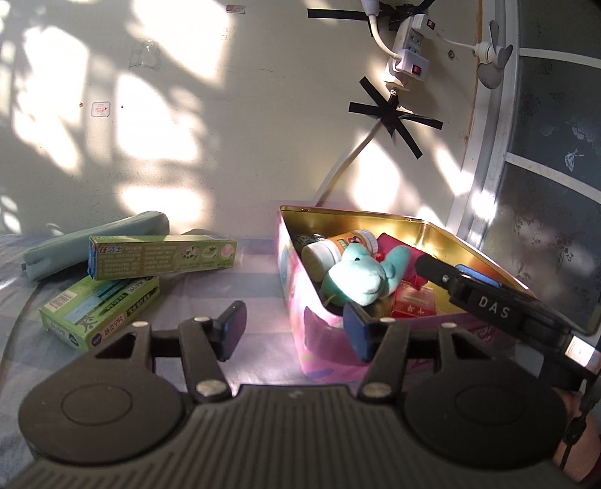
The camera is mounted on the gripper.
The z-distance from the camera to the taped power strip located at x=408, y=49 is 0.380 metres.
The z-distance from the camera to pixel x=163, y=75 is 0.338 metres.
The z-distance from the camera to the pink tin located at x=297, y=278 is 0.264 metres.
The z-distance from the camera to the white-capped bottle located at x=327, y=252 is 0.352 metres.
The z-distance from the camera to the teal plush toy located at x=357, y=275 is 0.289 metres.
The z-distance from the camera to pixel x=321, y=372 is 0.212 metres.
Between pixel x=227, y=297 and pixel x=405, y=95, the nearer to the camera turns out to be pixel x=227, y=297.
